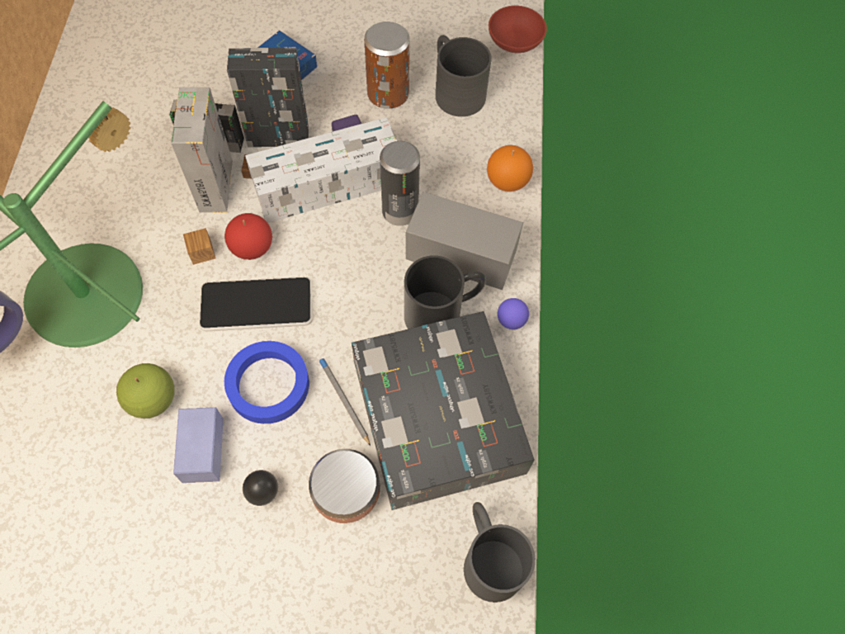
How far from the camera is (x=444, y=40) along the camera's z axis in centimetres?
122.1

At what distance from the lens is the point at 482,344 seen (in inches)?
39.72

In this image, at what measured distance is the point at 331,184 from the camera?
1129 mm

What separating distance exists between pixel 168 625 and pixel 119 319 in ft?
1.305

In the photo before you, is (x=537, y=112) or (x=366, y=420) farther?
(x=537, y=112)

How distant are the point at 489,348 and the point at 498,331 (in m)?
0.088

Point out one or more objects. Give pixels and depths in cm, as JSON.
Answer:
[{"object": "can", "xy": [387, 64], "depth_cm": 116.2}]

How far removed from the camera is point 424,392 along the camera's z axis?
0.979 m

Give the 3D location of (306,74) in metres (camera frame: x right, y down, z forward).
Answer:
(-0.184, -0.385, 1.275)

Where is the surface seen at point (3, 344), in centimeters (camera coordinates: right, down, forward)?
(-51.3, 3.4, 98.4)

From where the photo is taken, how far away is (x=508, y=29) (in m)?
1.328

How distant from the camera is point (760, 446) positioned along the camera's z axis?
75.40 inches

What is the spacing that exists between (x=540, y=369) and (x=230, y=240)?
3.551 ft

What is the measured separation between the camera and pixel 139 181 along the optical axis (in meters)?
1.184

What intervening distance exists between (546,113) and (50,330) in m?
1.657

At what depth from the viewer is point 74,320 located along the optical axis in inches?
42.02

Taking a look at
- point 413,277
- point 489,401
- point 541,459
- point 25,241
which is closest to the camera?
point 489,401

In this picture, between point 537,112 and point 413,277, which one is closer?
point 413,277
